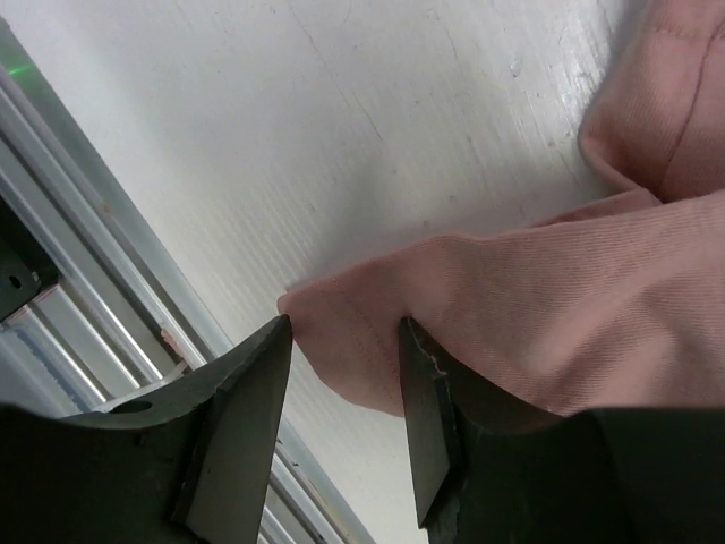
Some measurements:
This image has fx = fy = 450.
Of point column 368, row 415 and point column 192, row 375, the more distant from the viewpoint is point column 368, row 415.
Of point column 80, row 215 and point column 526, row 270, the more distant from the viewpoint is point column 80, row 215.
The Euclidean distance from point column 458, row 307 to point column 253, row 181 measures 3 in.
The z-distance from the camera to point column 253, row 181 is 6 in.
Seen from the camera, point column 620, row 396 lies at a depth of 5 in.
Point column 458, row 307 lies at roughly 5 in from the camera.
